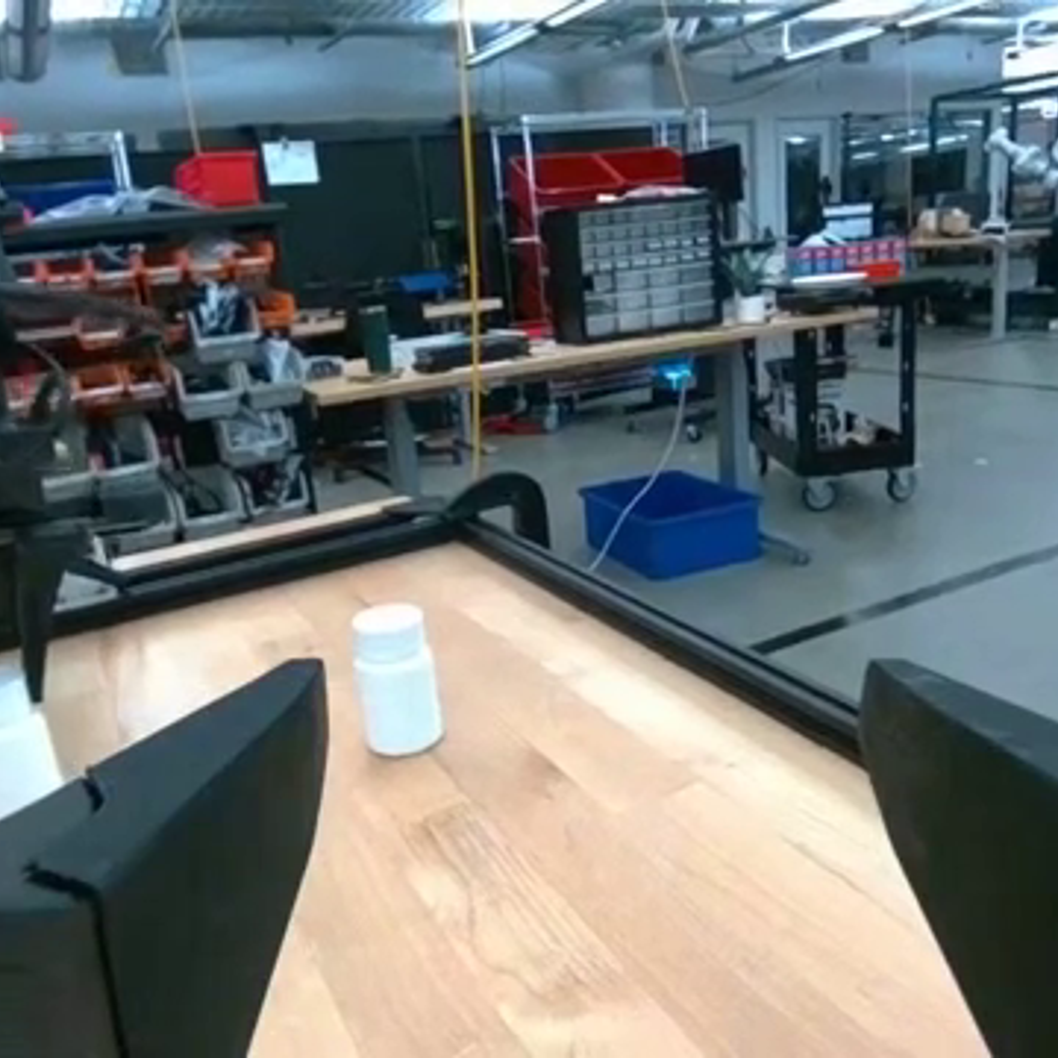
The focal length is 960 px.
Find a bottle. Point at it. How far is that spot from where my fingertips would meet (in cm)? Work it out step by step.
Where the fingertips would meet: at (590, 696), depth ~ 10.9 cm
Bottle: at (398, 695), depth ~ 47.5 cm
Forward = object depth - fingertip depth = 47.5 - 10.9 = 36.6 cm
Right of the fingertips ~ -6.0 cm
Down from the fingertips ~ 6.2 cm
Total distance = sqrt(forward**2 + right**2 + down**2) = sqrt(36.6**2 + (-6.0)**2 + 6.2**2) = 37.6 cm
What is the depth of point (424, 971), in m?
0.34
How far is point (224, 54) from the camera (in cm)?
454.0
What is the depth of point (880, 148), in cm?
509.6
